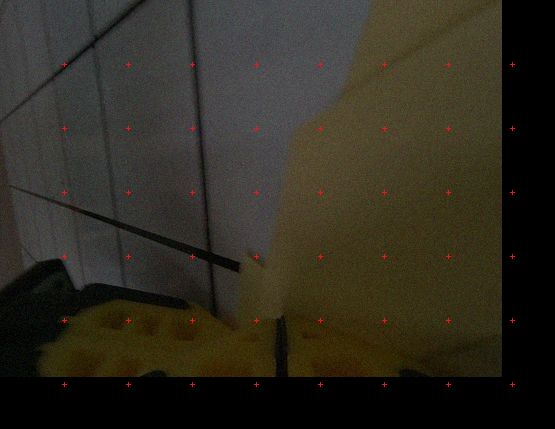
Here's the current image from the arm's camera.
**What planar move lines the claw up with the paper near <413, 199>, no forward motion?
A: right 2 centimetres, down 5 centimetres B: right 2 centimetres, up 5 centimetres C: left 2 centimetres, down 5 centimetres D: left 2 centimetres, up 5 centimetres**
B

